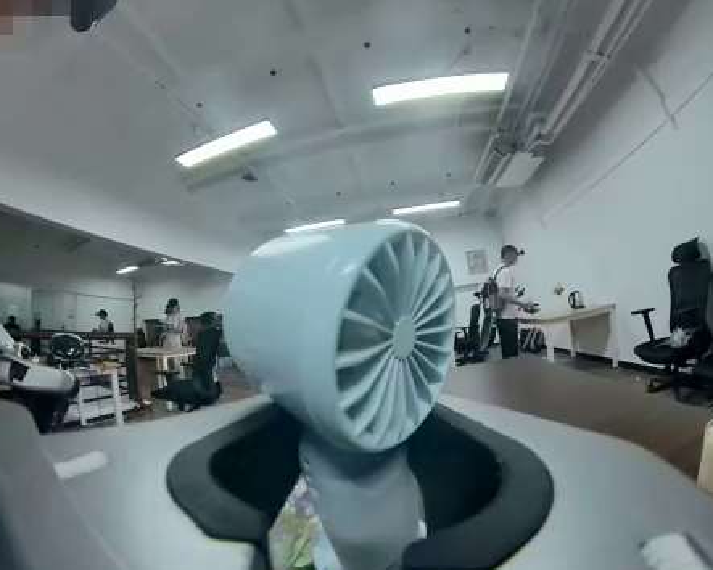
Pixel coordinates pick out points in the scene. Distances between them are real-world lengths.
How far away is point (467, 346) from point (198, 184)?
17.350ft

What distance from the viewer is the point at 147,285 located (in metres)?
5.887

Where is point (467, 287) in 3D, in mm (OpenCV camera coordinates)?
(2570, 72, 5334)

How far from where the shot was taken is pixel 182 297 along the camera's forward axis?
5.596 metres

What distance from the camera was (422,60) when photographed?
2.067m

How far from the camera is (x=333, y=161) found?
371.3cm

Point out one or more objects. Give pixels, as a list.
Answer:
- fan (358, 338)

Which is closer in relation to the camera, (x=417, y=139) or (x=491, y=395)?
(x=491, y=395)

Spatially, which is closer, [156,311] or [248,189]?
[248,189]

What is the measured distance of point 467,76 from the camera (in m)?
1.555

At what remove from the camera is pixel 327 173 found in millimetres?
3994

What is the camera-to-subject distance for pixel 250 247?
545.1cm

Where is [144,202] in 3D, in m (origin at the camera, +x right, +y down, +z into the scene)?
(-3.092, -1.159, 2.760)

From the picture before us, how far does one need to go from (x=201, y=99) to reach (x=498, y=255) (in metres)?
6.272

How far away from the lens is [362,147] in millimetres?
3414

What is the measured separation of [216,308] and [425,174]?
18.154 feet

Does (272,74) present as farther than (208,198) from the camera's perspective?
No

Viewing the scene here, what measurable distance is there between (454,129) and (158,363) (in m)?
5.881
